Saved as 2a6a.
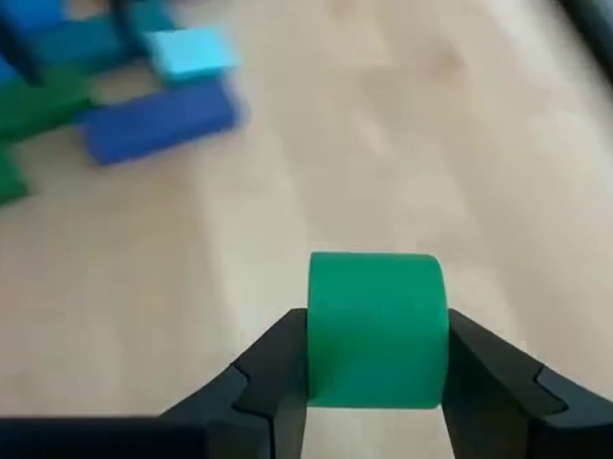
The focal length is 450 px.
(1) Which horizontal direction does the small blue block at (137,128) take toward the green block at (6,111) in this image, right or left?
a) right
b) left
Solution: b) left
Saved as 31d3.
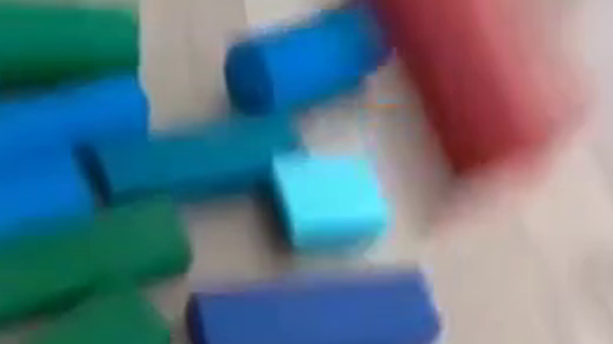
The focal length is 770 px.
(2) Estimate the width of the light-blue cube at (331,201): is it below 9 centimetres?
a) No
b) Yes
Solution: b) Yes
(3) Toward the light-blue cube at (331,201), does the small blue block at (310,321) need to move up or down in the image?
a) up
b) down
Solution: a) up
